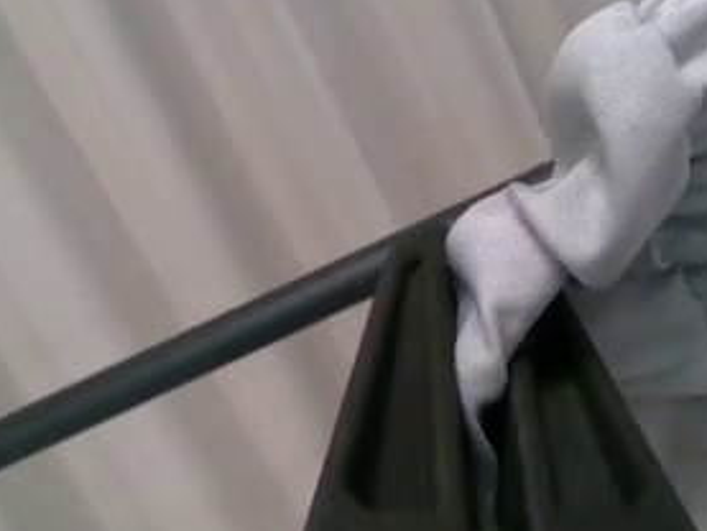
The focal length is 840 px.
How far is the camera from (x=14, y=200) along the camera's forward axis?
0.99 metres

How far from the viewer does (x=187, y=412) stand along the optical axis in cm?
106.3

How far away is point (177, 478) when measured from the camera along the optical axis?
1.09m

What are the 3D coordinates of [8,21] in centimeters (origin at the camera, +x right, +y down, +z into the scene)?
(-38.5, -27.2, 94.0)

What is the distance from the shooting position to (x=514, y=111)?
0.99m

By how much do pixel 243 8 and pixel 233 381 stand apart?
0.45 metres

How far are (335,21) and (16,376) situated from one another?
0.59m

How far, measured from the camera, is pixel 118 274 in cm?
101.8

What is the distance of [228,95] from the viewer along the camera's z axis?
966 millimetres

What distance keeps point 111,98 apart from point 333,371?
424 millimetres

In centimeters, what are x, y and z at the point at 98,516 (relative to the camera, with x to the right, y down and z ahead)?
(-33.6, 33.2, 109.6)

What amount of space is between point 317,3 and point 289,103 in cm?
11.6

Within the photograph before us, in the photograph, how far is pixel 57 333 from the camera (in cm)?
103.6

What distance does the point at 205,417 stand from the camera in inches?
42.10

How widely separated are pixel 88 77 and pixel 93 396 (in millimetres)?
613

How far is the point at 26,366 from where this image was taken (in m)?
1.05

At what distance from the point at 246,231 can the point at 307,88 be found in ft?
0.61

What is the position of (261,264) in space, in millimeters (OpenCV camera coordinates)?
(-112, 0, 1018)
